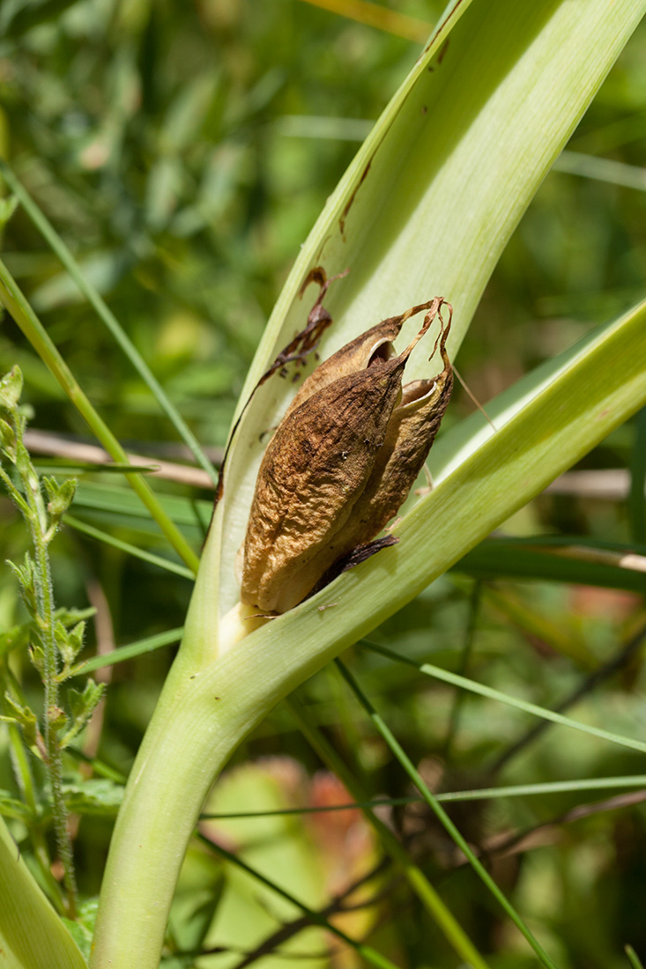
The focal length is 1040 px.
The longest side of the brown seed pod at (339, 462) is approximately 49 mm.
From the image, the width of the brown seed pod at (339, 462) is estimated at 19 mm.
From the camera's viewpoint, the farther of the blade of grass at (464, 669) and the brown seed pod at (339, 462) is the blade of grass.
